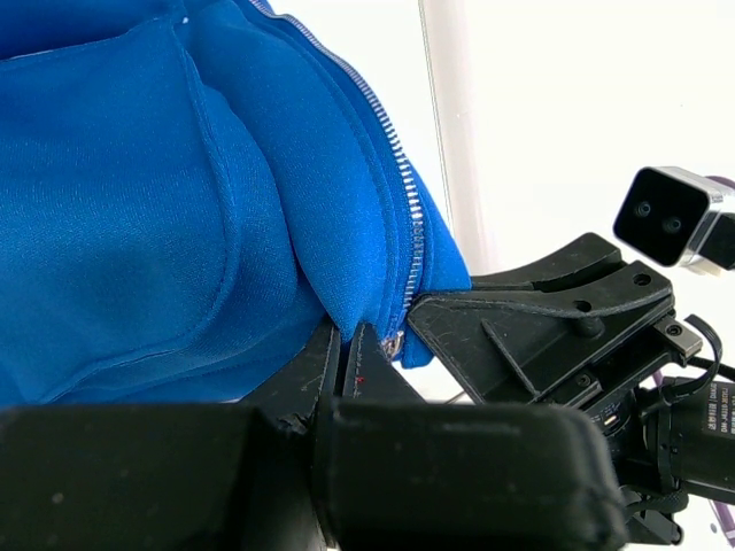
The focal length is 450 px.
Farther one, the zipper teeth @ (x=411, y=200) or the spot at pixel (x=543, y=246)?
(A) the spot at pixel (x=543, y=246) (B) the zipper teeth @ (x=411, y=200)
(A)
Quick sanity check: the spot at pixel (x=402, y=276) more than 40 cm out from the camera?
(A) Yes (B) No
(B)
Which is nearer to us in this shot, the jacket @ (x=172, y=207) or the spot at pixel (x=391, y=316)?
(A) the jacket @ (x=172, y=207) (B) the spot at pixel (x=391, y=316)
(A)
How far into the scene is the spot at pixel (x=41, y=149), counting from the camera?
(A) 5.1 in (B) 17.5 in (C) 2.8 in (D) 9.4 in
(A)
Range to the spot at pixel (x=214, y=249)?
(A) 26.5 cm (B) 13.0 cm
(B)
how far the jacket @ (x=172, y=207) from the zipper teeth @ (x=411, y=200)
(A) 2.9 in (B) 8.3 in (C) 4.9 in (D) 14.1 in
(A)
